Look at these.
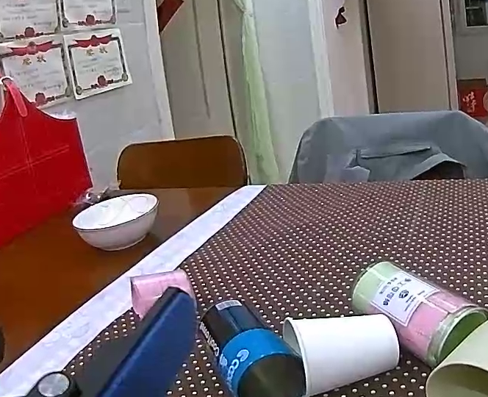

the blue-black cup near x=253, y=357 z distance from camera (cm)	34.6
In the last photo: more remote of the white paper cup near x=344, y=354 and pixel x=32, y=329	pixel x=32, y=329
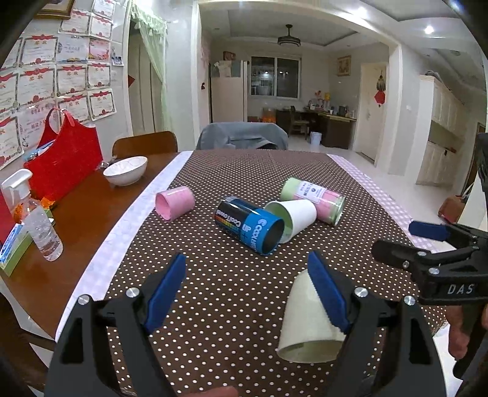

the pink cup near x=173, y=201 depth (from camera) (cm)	35.3
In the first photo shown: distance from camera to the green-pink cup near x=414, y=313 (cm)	35.9
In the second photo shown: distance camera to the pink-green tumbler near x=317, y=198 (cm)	35.3
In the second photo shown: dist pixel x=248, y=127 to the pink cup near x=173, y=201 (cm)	79.7
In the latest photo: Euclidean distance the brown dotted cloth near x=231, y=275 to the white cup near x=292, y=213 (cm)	13.5
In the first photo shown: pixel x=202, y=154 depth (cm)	122.2
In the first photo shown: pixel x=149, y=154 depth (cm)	130.1
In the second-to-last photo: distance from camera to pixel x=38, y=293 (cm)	67.1
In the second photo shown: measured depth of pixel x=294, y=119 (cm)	410.6
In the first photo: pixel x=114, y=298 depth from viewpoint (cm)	61.9
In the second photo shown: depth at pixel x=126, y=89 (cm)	109.0
